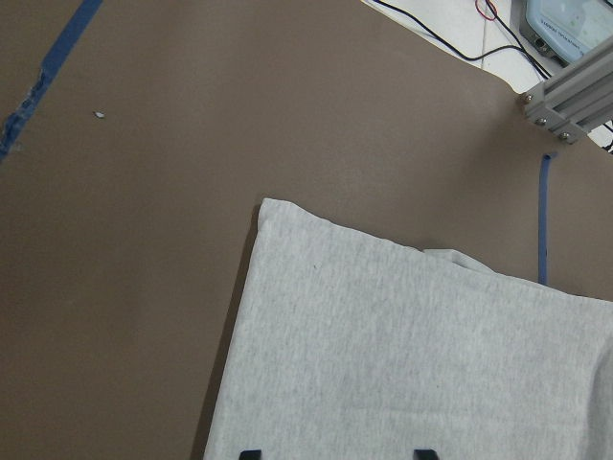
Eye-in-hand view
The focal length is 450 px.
How far away does the surface at (x=65, y=273) sit from the point where this was shot? -> 23.3 cm
The surface at (x=59, y=167) is how far from the surface at (x=213, y=271)? -> 10.3 cm
how much further back is the surface at (x=270, y=62) compared to the surface at (x=146, y=310) -> 8.8 cm
Distance between the surface at (x=137, y=274) and the surface at (x=65, y=273) please -> 3.5 cm
Estimate how far from the lens the surface at (x=213, y=271) is. -> 26.6 cm
